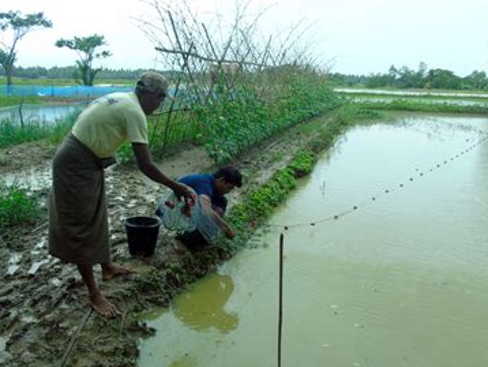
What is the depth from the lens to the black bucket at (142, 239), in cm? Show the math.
Opposite edges: (142, 215), (142, 257)
Actual span parallel to the image plane ≈ 33.3 cm
Span in the image = 257 − 215 = 42 px
Focal length ≈ 480 px
Depth = focal length × actual span / span in the image = 480 × 33.3 / 42 = 380.6 cm
